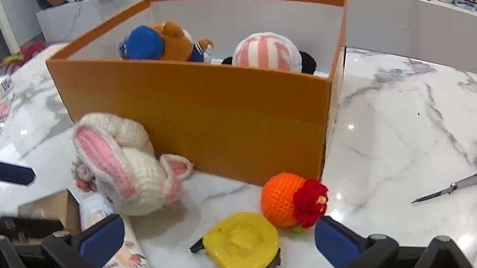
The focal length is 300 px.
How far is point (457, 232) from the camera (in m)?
0.189
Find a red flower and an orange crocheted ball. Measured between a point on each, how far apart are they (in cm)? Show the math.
Red flower: pixel (310, 199), depth ≈ 20.2 cm
Orange crocheted ball: pixel (277, 195), depth ≈ 21.7 cm
Difference across the image ≈ 2.2 cm
Depth difference = 21.7 - 20.2 = 1.5 cm
Distance = sqrt(difference across the image^2 + depth difference^2) = sqrt(2.2^2 + 1.5^2) = 2.7 cm
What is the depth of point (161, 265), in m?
0.223
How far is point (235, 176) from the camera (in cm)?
27.8
